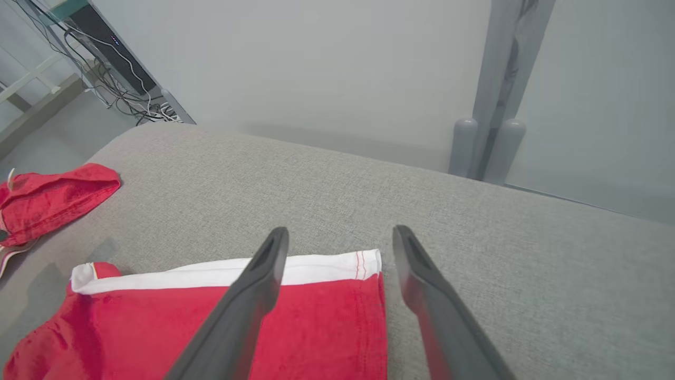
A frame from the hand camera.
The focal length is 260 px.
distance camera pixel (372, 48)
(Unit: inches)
16.9 in
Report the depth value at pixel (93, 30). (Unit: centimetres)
129.6 cm
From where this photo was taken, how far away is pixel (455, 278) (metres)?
0.216 m
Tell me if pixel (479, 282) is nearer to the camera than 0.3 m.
yes
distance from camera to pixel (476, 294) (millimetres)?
205 mm
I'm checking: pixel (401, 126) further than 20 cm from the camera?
yes
